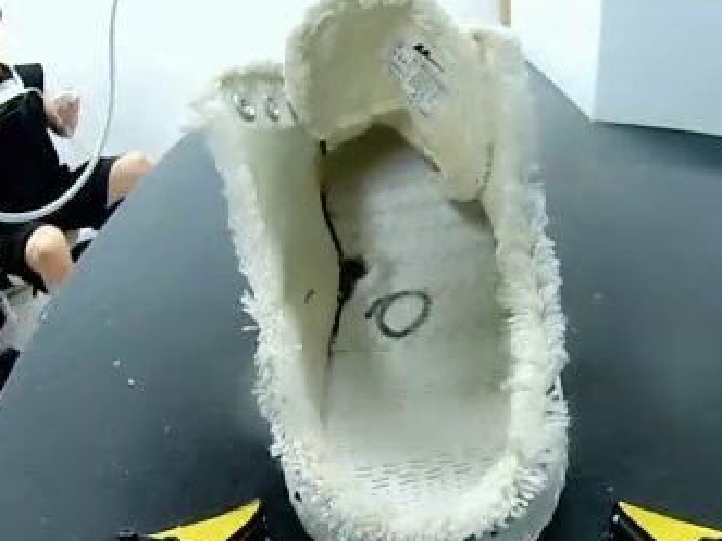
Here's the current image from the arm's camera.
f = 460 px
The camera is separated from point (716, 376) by 12.5 centimetres.
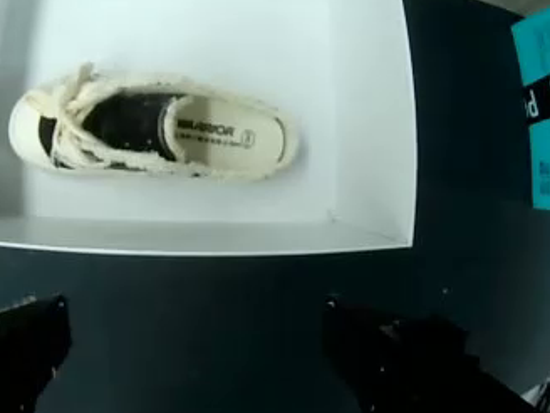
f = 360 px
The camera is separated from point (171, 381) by 34.5 centimetres.
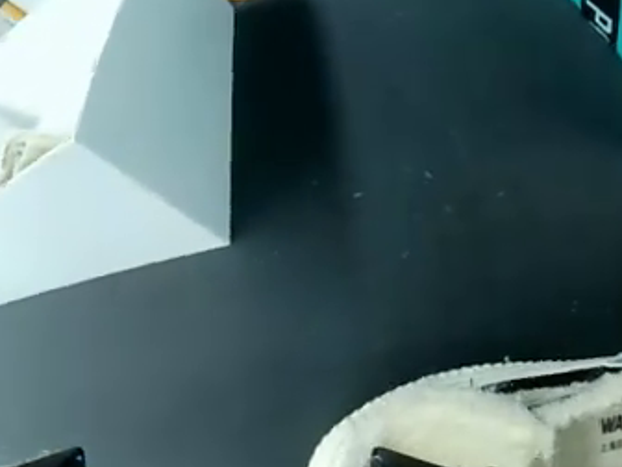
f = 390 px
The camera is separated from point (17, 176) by 15.6 centimetres.
